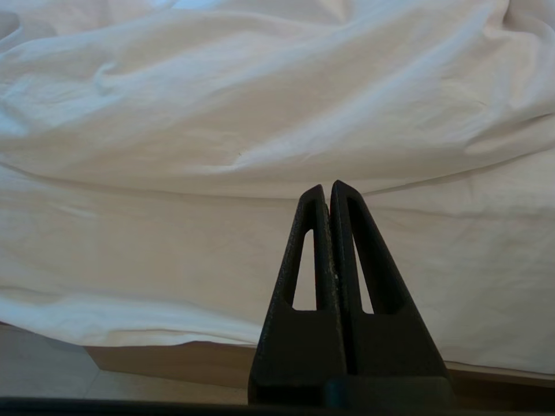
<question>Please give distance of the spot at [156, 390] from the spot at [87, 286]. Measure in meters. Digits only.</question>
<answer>0.355</answer>
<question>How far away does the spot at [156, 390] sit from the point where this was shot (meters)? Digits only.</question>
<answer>0.771</answer>
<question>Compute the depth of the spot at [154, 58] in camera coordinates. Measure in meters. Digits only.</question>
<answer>0.368</answer>
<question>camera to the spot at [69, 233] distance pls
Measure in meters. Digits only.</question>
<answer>0.481</answer>
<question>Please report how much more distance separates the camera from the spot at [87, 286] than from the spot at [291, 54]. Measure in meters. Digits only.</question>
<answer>0.198</answer>
